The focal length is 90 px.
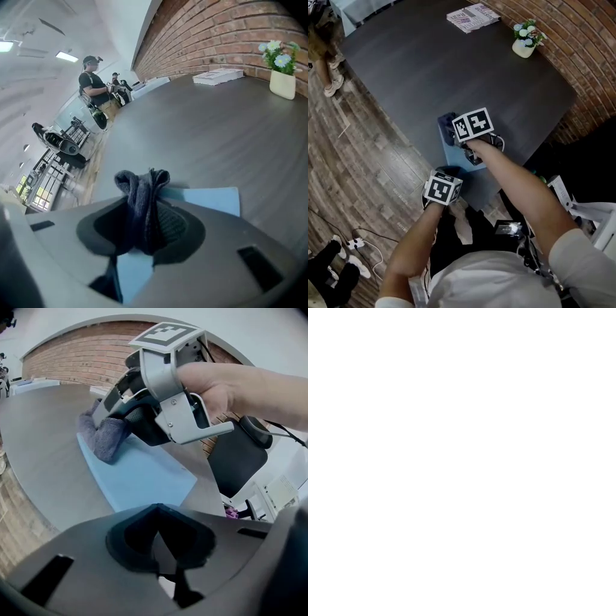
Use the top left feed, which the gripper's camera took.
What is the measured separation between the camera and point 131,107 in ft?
1.868

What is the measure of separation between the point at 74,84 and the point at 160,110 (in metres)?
4.955

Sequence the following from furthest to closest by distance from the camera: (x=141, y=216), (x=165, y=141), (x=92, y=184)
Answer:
1. (x=92, y=184)
2. (x=165, y=141)
3. (x=141, y=216)

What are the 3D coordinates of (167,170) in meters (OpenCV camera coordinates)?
(0.024, 0.028, 0.162)

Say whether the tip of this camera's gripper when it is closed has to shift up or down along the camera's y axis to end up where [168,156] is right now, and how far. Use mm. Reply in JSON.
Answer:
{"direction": "up", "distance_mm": 47}

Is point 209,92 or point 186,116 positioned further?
point 209,92

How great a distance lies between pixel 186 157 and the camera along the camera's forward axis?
0.532ft

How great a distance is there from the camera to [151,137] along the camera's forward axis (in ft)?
0.817

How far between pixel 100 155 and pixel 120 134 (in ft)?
6.500

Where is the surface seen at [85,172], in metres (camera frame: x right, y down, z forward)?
(-1.589, 0.447, 1.758)

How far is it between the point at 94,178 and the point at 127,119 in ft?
5.092

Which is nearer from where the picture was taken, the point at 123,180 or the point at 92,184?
the point at 123,180

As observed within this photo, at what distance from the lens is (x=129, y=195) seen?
0.299ft

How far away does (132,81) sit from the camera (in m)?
3.133

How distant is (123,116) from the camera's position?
0.525 metres

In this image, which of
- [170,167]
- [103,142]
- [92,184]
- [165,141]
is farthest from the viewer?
[103,142]

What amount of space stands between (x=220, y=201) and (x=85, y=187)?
1.988 m

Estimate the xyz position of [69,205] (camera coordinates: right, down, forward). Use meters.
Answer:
(-1.649, 1.063, 1.213)

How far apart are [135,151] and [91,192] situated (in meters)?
1.573

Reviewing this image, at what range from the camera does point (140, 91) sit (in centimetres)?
111.9

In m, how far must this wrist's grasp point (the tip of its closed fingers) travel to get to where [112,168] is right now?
0.153

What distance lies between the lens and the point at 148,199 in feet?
0.300

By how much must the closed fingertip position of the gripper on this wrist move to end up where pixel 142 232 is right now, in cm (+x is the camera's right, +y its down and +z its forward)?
(1.2, 3.4, -2.5)

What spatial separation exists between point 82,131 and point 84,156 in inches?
78.57

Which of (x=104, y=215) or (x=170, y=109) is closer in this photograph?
(x=104, y=215)

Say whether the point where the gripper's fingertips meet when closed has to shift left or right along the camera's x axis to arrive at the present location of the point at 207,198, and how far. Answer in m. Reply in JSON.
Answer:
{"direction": "right", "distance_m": 0.089}

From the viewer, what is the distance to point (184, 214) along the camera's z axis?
0.065 meters
